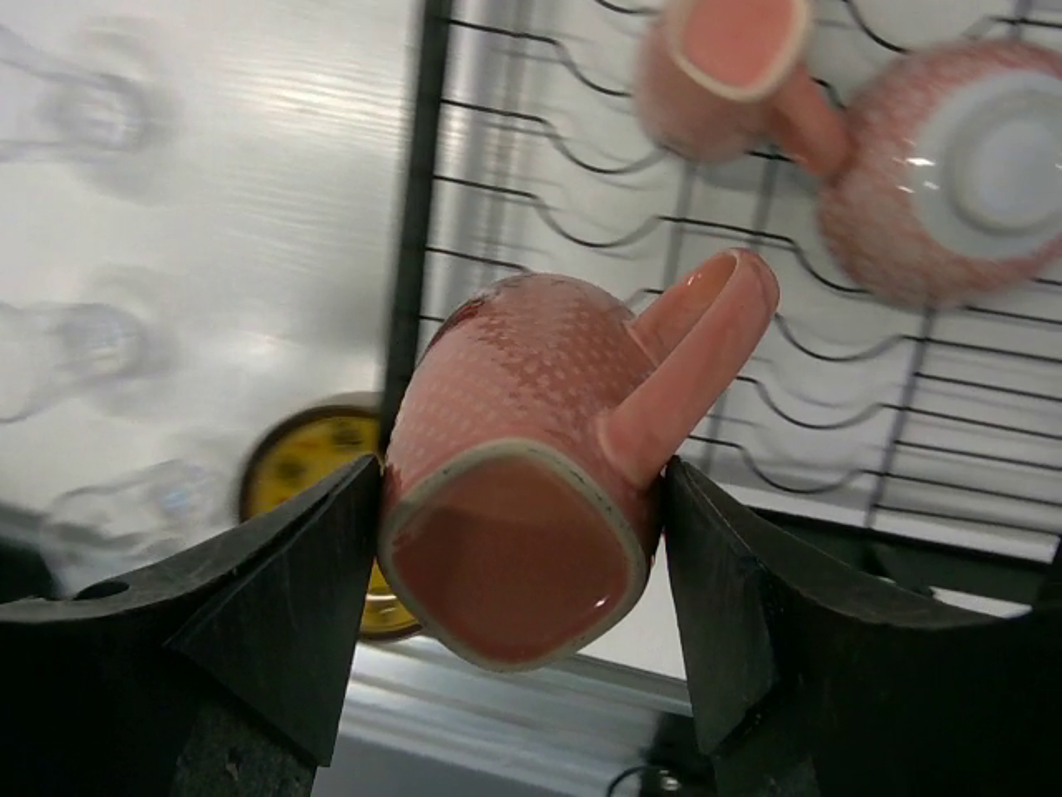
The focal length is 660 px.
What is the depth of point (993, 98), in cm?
24.4
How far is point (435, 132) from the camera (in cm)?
31.4
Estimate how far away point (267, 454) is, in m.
0.388
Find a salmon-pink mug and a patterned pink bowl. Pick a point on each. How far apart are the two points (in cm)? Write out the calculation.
Salmon-pink mug: pixel (551, 402), depth ≈ 13.1 cm
Patterned pink bowl: pixel (941, 215), depth ≈ 25.6 cm
Offset in the image plane ≈ 17.2 cm
Depth offset = 25.6 - 13.1 = 12.5 cm
Straight-line distance = √(offset in the image plane² + depth offset²) = √(17.2² + 12.5²) = 21.3 cm
